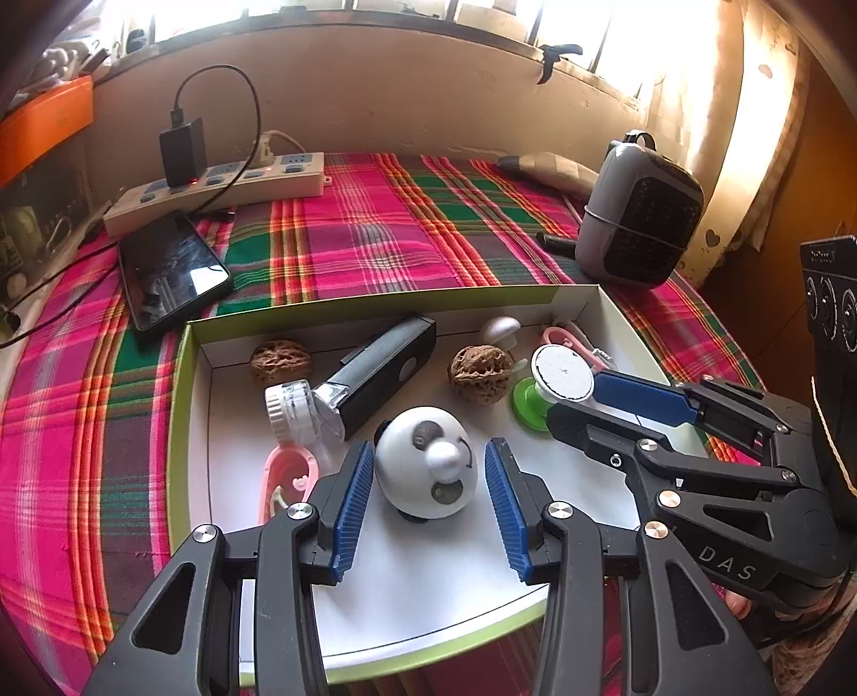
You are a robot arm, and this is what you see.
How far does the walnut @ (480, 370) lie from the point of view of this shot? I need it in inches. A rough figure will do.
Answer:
Around 6 inches.
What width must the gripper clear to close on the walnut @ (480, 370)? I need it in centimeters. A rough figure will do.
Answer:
My estimate is 3 centimeters.
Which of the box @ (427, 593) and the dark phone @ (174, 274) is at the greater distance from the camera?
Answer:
The dark phone.
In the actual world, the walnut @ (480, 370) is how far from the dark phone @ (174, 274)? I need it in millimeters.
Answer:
Approximately 215 millimeters.
